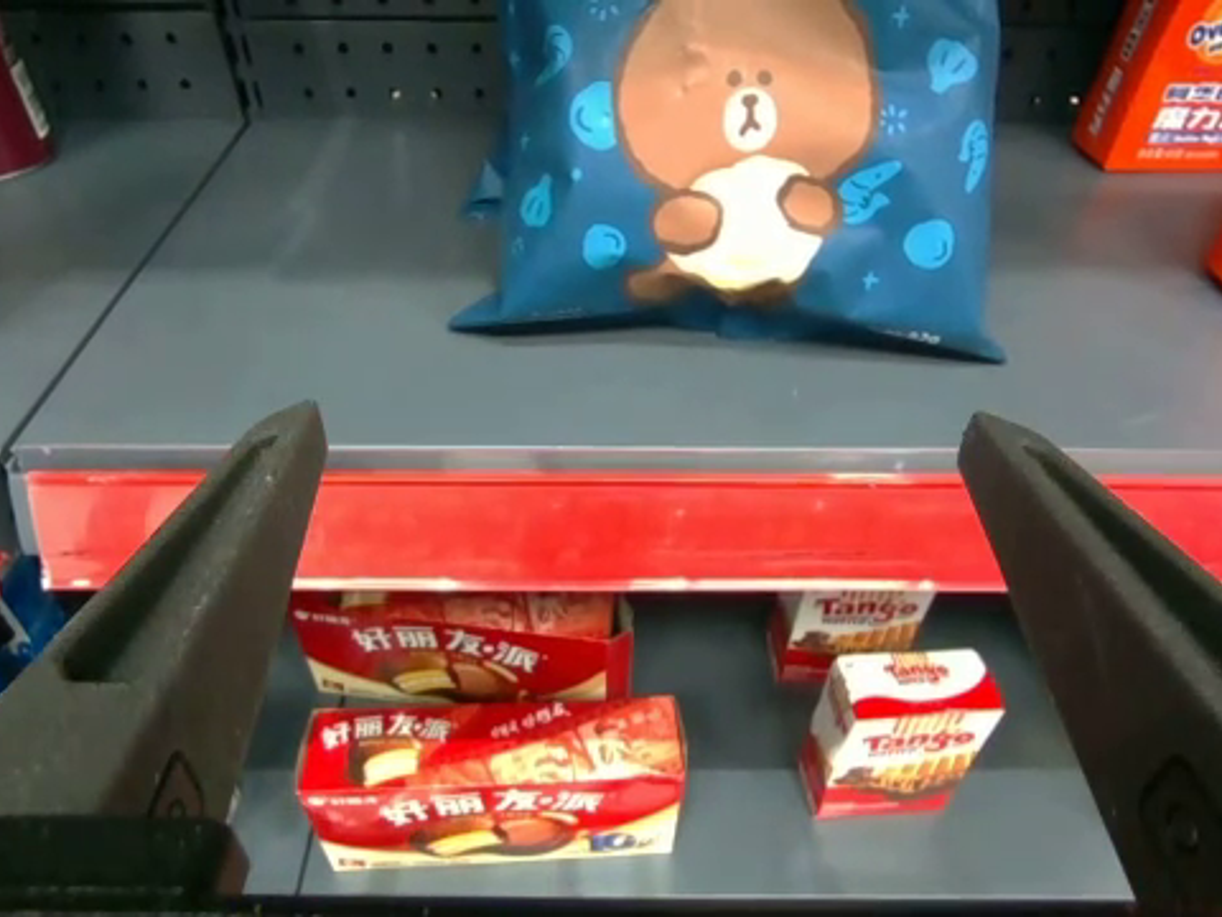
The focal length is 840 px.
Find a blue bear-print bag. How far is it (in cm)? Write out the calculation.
Location: (742, 156)
Opposite edges: (497, 180), (989, 180)
Size in the image = 989 − 497 = 492 px
Real size ≈ 17.3 cm
Depth = focal length × real size / size in the image = 840 × 17.3 / 492 = 29.5 cm
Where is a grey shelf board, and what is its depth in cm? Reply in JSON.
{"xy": [47, 238], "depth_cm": 38.8}
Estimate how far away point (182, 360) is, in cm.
32.0
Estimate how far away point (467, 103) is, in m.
0.49
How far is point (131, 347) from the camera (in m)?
0.33
